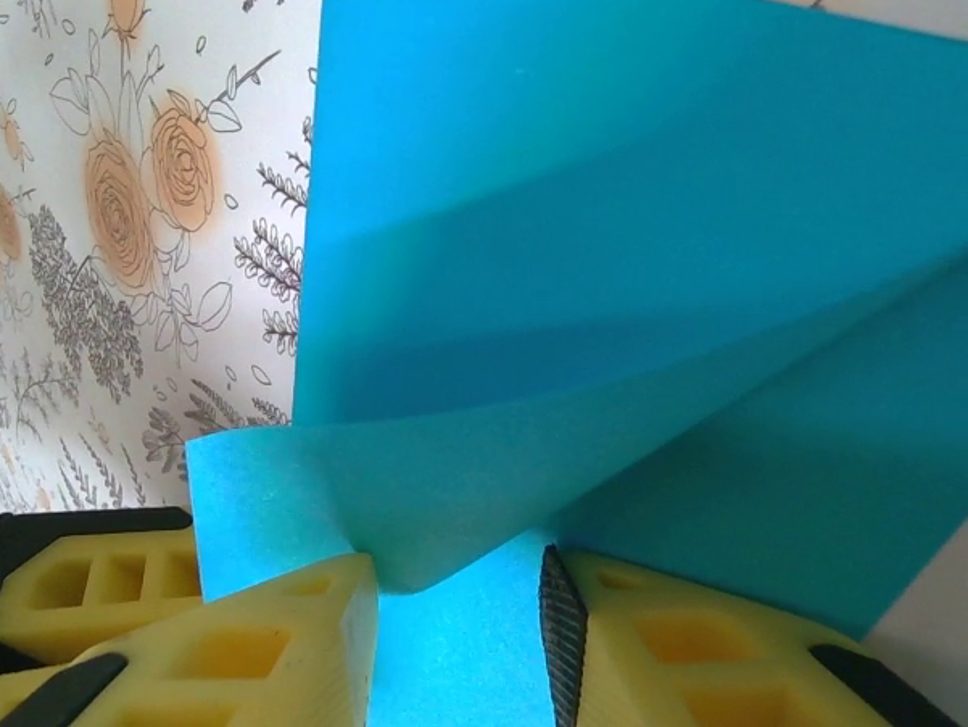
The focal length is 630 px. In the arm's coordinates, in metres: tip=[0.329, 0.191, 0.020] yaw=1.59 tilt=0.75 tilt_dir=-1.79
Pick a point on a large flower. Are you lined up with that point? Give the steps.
Large flower: pixel (118, 203)
Going straight down, the gripper lands at: (465, 579)
Offset right in the picture ≈ -0.124 m
Offset up in the picture ≈ 0.050 m
Picture right, in the arm's axes = (cos(yaw), sin(yaw)) = (cos(1.59), sin(1.59)) = (-0.019, 1.000)
Picture up, in the arm's axes = (-sin(yaw), cos(yaw)) = (-1.000, -0.019)
Move = offset right · picture right + offset up · picture up = -0.124 · (-0.019, 1.000) + 0.050 · (-1.000, -0.019) = (-0.048, -0.125) m
Goal = tip + move = (0.329, 0.191) + (-0.048, -0.125) = (0.281, 0.066) m
Length of the move = √((-0.048)² + (-0.125)²) = 0.134 m
Lined up (within 0.02 m)? 0.134 ≥ 0.02, so no
